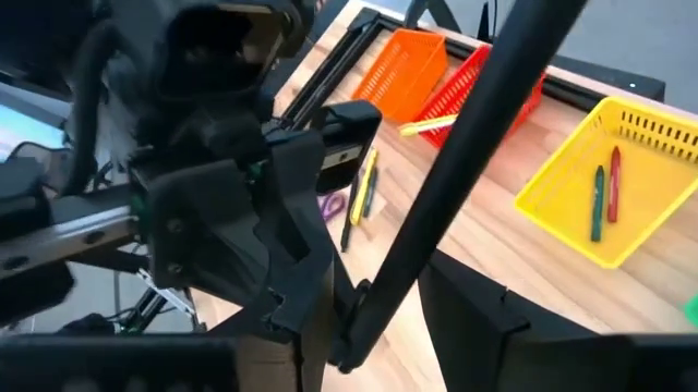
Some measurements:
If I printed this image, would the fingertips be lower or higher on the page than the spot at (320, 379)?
Higher

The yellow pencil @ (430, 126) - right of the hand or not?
Yes

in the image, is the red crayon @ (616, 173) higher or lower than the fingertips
Higher

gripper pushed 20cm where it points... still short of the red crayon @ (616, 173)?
Yes

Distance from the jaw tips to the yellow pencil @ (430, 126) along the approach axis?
15.9in

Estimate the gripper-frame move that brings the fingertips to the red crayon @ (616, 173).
11.2in to the right, 2.1in down, 10.7in forward

